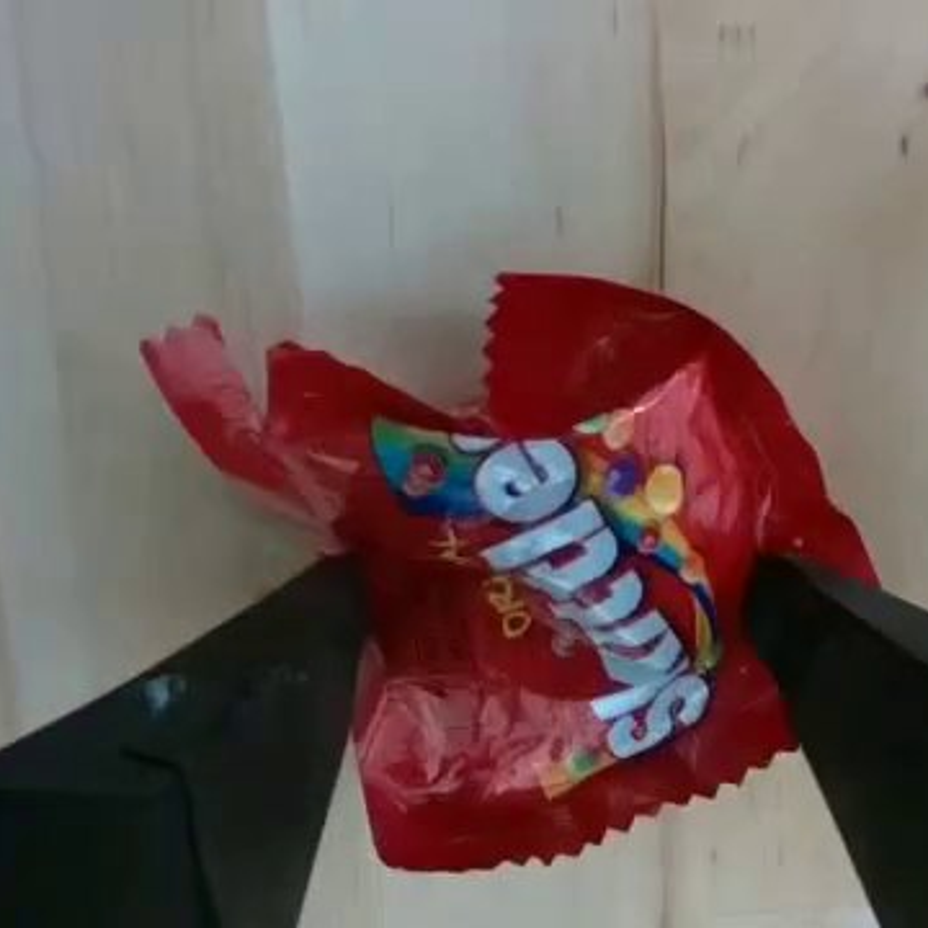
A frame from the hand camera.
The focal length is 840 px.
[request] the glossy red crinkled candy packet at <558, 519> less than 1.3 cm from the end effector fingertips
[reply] No.
